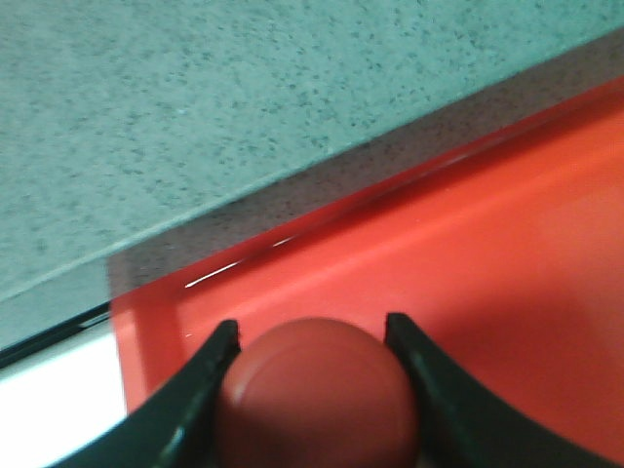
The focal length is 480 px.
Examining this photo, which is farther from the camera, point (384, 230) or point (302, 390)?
point (384, 230)

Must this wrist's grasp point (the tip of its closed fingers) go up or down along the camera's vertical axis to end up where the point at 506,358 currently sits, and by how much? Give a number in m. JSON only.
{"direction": "down", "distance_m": 0.032}

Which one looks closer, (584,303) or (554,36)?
(554,36)

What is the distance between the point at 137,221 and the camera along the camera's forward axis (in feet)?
0.656

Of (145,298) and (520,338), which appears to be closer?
(520,338)

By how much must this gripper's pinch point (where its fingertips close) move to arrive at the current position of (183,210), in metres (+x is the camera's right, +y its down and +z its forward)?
(-0.054, -0.037, 0.080)

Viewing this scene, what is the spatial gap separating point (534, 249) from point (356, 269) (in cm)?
9.0

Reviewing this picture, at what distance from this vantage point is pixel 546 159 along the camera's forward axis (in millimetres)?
260

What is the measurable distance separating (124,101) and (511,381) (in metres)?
0.223

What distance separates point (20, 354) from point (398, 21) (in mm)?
288

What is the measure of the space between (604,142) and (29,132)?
292 mm

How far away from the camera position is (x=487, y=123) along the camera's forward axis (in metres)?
0.211

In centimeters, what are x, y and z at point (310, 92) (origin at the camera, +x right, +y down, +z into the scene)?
(0.1, -5.5, 20.4)

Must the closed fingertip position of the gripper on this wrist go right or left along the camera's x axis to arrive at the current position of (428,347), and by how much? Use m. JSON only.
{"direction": "right", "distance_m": 0.020}

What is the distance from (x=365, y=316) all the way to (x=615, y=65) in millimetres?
159

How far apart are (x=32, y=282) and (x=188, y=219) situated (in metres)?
0.071

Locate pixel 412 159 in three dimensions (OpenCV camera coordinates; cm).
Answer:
(4.6, -2.8, 21.6)

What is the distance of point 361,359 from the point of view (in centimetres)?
8.3

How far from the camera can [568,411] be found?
0.701 feet

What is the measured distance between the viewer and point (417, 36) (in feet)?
0.660

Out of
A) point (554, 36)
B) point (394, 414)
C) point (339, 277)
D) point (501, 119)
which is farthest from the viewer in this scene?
point (339, 277)

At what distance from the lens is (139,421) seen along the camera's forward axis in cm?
7.3

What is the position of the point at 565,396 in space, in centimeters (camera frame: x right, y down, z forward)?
(11.4, 7.7, 21.6)

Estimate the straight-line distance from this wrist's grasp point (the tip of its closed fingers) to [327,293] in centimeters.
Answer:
14.2

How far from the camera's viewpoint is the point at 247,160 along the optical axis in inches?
7.82

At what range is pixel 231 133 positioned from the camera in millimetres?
206

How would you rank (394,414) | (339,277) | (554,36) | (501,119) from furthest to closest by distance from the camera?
(339,277) → (501,119) → (554,36) → (394,414)
